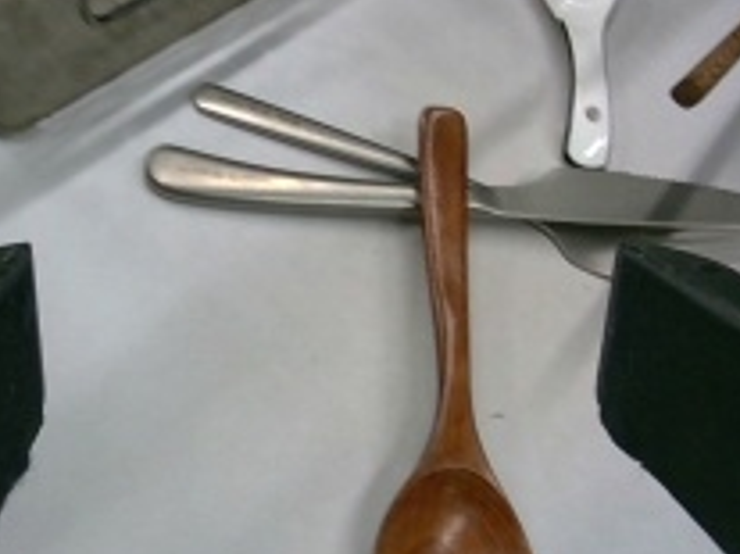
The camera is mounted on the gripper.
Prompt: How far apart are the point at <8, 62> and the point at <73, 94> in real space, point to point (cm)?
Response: roughly 3.3 cm

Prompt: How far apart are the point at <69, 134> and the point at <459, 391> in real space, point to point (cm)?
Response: roughly 14.6 cm

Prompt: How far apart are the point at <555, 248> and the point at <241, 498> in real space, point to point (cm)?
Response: roughly 13.7 cm

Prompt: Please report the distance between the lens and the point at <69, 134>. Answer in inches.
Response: 9.5 in from the camera.

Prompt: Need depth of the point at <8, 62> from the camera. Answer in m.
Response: It's about 0.209 m away.

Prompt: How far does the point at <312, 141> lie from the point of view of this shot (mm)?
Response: Roughly 264 mm from the viewpoint.

